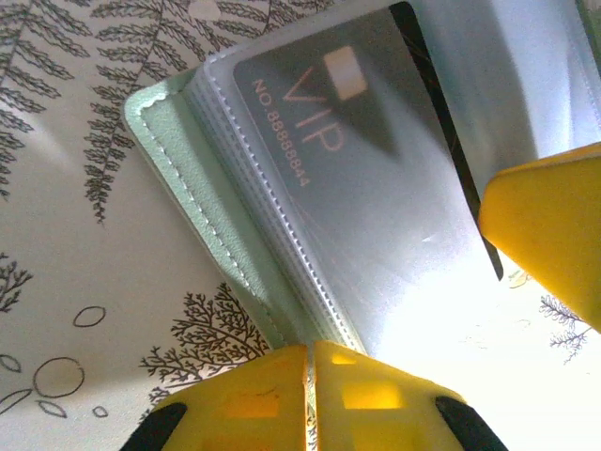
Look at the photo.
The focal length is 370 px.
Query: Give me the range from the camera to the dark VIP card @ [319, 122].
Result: 8.4 cm
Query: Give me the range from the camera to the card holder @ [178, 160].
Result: 7.9 cm
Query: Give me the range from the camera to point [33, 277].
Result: 7.5 cm
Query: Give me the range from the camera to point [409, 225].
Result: 9.5 cm
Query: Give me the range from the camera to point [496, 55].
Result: 11.2 cm
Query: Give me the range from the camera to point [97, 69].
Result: 7.8 cm
